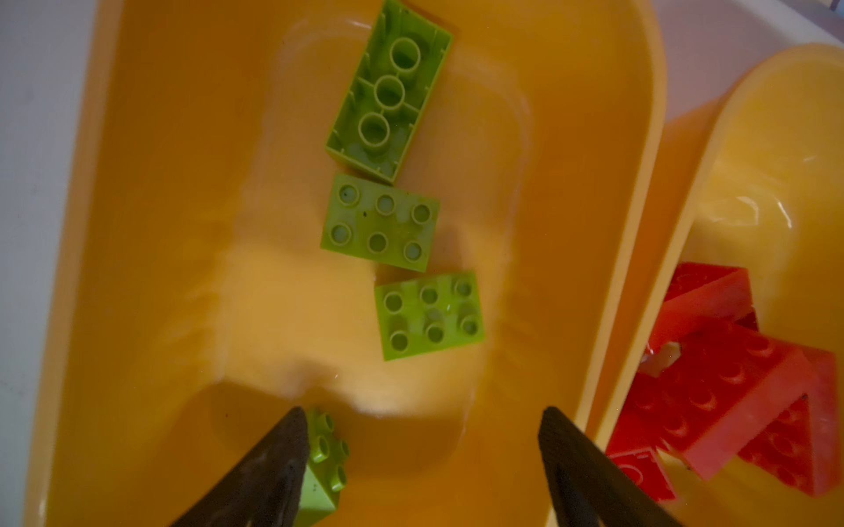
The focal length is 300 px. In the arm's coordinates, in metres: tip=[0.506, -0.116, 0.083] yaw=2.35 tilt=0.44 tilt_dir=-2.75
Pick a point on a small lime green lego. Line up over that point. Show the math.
Small lime green lego: at (323, 481)
Going straight down, the gripper lands at: (400, 354)
Gap right in the picture ≈ -0.037 m
Gap up in the picture ≈ -0.040 m
Picture right, in the arm's axes = (cos(yaw), sin(yaw)) = (cos(2.35), sin(2.35)) = (-0.703, 0.711)
Picture up, in the arm's axes = (-sin(yaw), cos(yaw)) = (-0.711, -0.703)
Move = gap right × picture right + gap up × picture up = -0.037 × (-0.703, 0.711) + (-0.040) × (-0.711, -0.703) = (0.054, 0.002) m
Goal = tip + move = (0.506, -0.116) + (0.054, 0.002) = (0.560, -0.114) m
Distance to move = √(0.054² + 0.002²) = 0.054 m
Already lined up (within 0.02 m)? 0.054 ≥ 0.02, so no
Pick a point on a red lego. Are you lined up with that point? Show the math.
Red lego: at (736, 376)
Going straight down, the gripper lands at: (400, 354)
Gap right in the picture ≈ 0.140 m
Gap up in the picture ≈ 0.001 m
Picture right, in the arm's axes = (cos(yaw), sin(yaw)) = (cos(2.35), sin(2.35)) = (-0.703, 0.711)
Picture up, in the arm's axes = (-sin(yaw), cos(yaw)) = (-0.711, -0.703)
Move = gap right × picture right + gap up × picture up = 0.140 × (-0.703, 0.711) + 0.001 × (-0.711, -0.703) = (-0.099, 0.099) m
Goal = tip + move = (0.506, -0.116) + (-0.099, 0.099) = (0.407, -0.017) m
Distance to move = √((-0.099)² + 0.099²) = 0.140 m
Lined up (within 0.02 m)? 0.140 ≥ 0.02, so no
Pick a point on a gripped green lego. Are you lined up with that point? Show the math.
Gripped green lego: at (409, 45)
Going straight down, the gripper lands at: (400, 354)
Gap right in the picture ≈ 0.002 m
Gap up in the picture ≈ 0.133 m
Picture right, in the arm's axes = (cos(yaw), sin(yaw)) = (cos(2.35), sin(2.35)) = (-0.703, 0.711)
Picture up, in the arm's axes = (-sin(yaw), cos(yaw)) = (-0.711, -0.703)
Move = gap right × picture right + gap up × picture up = 0.002 × (-0.703, 0.711) + 0.133 × (-0.711, -0.703) = (-0.096, -0.092) m
Goal = tip + move = (0.506, -0.116) + (-0.096, -0.092) = (0.410, -0.208) m
Distance to move = √((-0.096)² + (-0.092)²) = 0.133 m
Lined up (within 0.02 m)? 0.133 ≥ 0.02, so no
